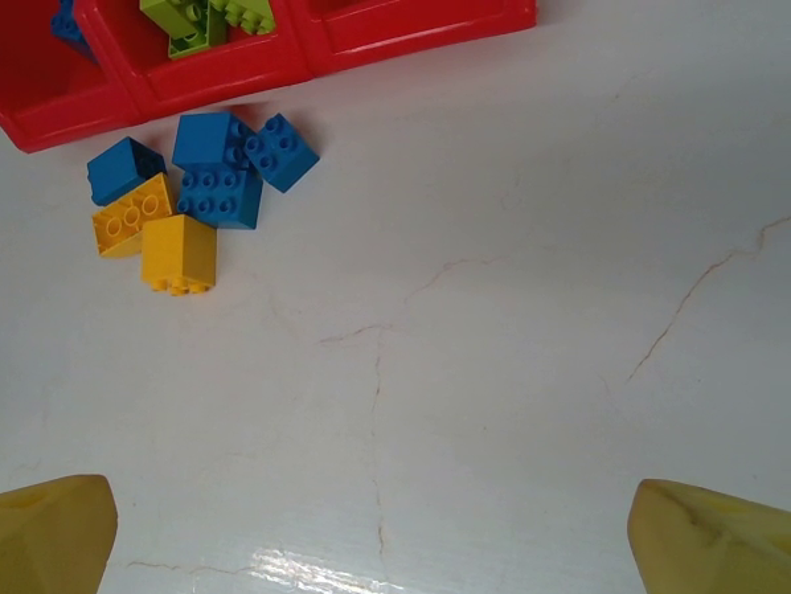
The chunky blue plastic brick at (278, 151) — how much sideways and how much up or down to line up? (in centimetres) In the plane perpendicular to the gripper's axis, the tool must move to align with the chunky blue plastic brick at (278, 151) by 5.5cm left and 2.3cm up.
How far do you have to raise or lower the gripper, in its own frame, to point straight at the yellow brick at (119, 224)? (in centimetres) For the arm to point straight at the yellow brick at (119, 224), its up/down shift in gripper coordinates is 2.6cm down.
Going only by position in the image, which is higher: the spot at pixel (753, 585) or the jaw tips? In the image, the jaw tips appear higher than the spot at pixel (753, 585).
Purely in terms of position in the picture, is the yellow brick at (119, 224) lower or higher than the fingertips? In the picture, the yellow brick at (119, 224) appears higher than the fingertips.
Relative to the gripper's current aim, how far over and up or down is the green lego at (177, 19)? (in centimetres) To point right at the green lego at (177, 19), I need to shift 12.0cm left and 9.4cm up.
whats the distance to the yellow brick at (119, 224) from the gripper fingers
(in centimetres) The yellow brick at (119, 224) lies roughly 31.0cm from the fingertips.
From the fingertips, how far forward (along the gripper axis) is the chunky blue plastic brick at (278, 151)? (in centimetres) Along the tool axis, the chunky blue plastic brick at (278, 151) sits beyond the tool tip by 24.6cm.
